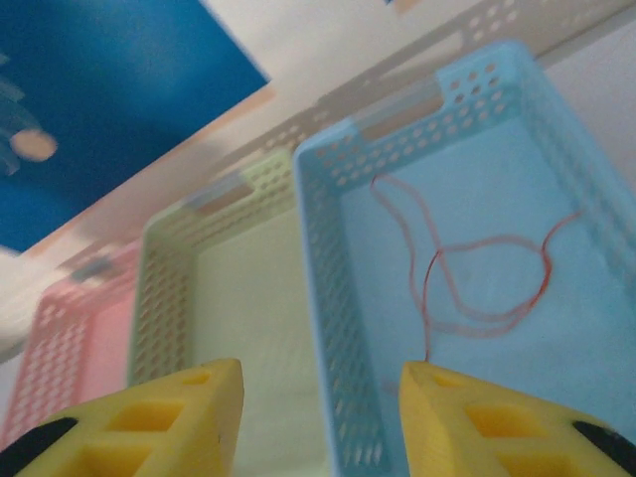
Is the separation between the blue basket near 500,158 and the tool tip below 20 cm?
no

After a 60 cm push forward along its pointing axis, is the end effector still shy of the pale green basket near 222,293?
no

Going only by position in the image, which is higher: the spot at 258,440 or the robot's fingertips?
In the image, the robot's fingertips appear higher than the spot at 258,440.

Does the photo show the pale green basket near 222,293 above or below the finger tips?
In the photo, the pale green basket near 222,293 is above the finger tips.

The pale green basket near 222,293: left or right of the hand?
The answer is left.

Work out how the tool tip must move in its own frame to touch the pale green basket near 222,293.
Move the gripper 11.5 cm left, 19.2 cm down and 31.2 cm forward.

